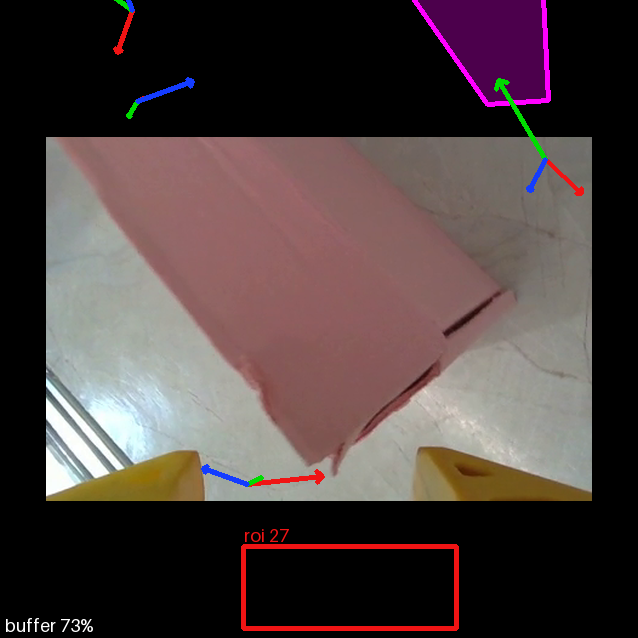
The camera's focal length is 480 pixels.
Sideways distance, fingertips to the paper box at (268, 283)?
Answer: 1 centimetre left
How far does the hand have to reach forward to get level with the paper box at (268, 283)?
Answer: 3 centimetres
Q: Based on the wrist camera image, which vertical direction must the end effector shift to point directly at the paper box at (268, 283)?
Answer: Up
